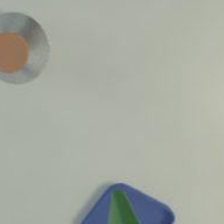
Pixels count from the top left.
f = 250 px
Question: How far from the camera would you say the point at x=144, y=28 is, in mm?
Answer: 342 mm.

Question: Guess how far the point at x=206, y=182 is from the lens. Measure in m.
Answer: 0.432 m.

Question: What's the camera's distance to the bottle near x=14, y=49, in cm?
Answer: 18.4 cm.

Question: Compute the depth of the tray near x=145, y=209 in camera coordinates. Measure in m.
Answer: 0.421 m.

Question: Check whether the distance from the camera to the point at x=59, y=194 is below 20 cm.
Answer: No.

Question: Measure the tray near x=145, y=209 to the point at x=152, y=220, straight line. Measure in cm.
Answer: 2.8 cm.

